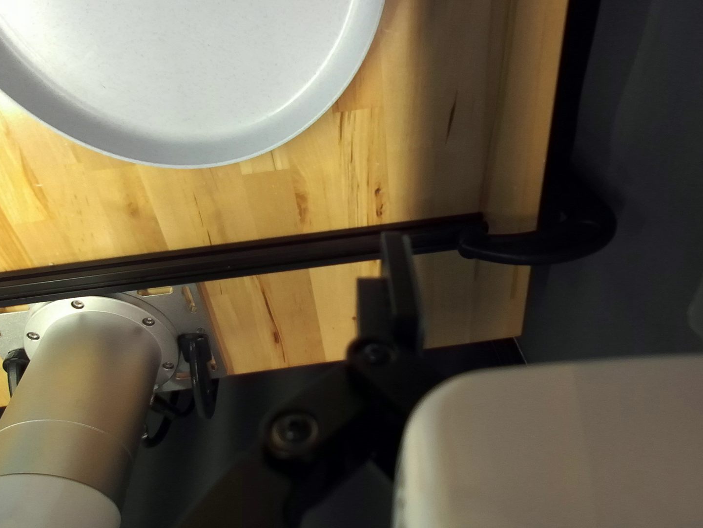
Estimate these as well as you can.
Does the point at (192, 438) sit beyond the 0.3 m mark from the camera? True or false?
True.
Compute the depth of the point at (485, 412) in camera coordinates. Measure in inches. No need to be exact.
3 in.
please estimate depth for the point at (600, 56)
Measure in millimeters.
434 mm.
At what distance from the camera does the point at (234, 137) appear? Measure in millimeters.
352 mm.
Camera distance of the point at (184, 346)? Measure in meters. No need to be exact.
0.46 m.
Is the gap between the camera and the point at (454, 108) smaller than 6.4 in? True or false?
False.
